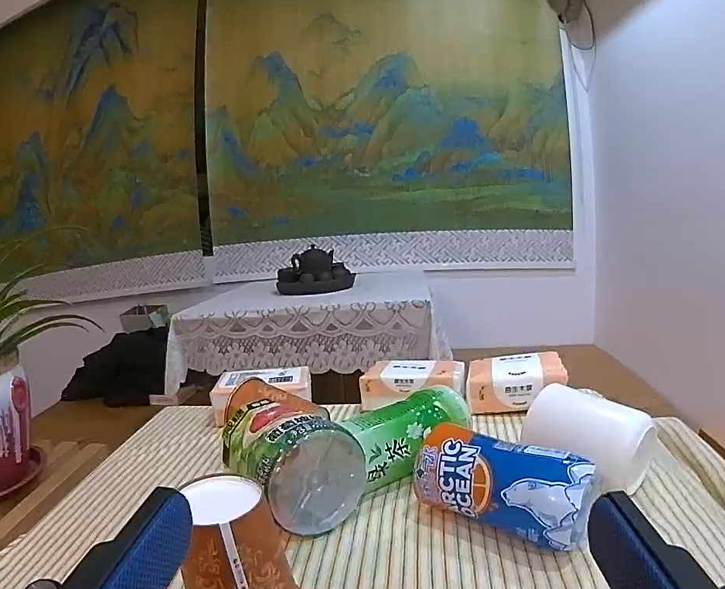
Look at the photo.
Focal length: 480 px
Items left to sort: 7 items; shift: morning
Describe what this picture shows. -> Several drink containers, cups and orange-and-white packs sit on a striped cloth between two gripper fingers, with a dark teapot on a lace-covered table and landscape paintings behind them.
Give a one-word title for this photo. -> Tabletop
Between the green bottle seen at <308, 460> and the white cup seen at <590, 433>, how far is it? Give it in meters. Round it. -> Around 0.2 metres
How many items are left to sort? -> 7 items
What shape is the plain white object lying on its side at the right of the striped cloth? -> It is roughly cylindrical.
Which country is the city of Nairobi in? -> Kenya
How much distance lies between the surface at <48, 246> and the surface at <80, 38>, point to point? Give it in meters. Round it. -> Around 1.0 metres
